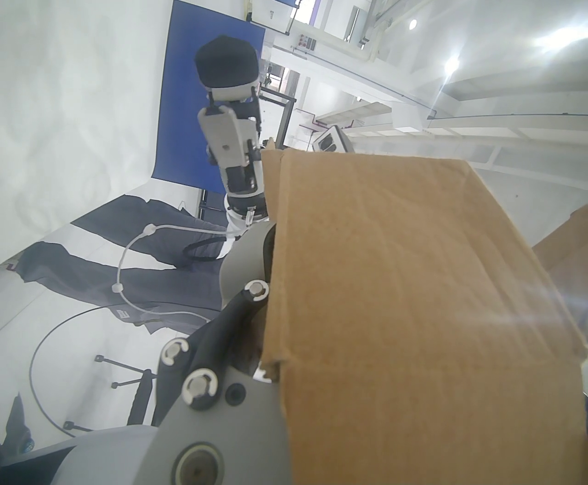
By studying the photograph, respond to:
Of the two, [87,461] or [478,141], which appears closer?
[87,461]

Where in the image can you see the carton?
(404, 294)

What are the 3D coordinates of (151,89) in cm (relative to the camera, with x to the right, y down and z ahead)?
(-25.3, -28.8, 39.7)

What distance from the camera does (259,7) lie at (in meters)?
4.52

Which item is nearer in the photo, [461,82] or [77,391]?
[77,391]

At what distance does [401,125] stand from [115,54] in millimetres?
7225

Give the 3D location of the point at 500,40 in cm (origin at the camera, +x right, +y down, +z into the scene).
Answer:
(399.9, -375.9, 350.9)

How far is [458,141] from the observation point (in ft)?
17.64

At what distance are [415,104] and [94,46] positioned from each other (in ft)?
24.76

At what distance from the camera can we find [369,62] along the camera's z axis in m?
5.43

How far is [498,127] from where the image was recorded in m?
4.15

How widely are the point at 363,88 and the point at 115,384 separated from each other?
757.6 cm

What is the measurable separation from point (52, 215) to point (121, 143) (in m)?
0.17

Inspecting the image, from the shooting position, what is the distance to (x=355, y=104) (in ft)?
21.66

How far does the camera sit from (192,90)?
0.48m

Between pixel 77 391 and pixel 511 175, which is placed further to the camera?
pixel 511 175

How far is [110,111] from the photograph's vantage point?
290 mm

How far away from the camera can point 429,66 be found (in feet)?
16.76
